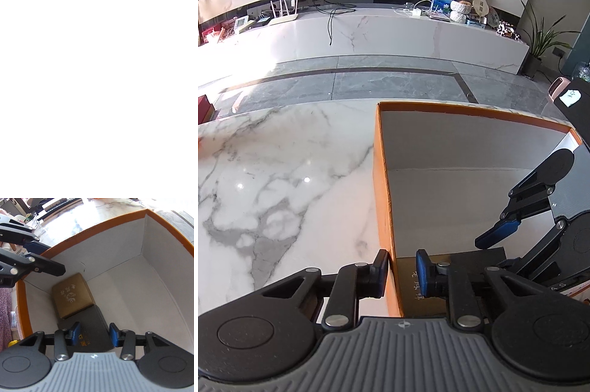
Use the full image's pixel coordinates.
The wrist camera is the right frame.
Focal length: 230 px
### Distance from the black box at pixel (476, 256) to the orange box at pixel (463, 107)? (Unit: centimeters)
16.1 centimetres

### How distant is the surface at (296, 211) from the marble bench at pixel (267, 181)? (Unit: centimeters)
7.1 centimetres

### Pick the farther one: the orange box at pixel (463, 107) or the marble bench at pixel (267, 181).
the marble bench

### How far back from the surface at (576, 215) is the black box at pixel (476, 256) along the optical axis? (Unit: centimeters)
10.2 centimetres

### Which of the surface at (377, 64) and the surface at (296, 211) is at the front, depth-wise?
the surface at (296, 211)

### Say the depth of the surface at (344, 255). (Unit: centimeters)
24.5 centimetres

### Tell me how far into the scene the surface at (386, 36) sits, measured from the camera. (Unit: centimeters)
118.2 centimetres

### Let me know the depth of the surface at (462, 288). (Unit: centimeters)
7.6 centimetres

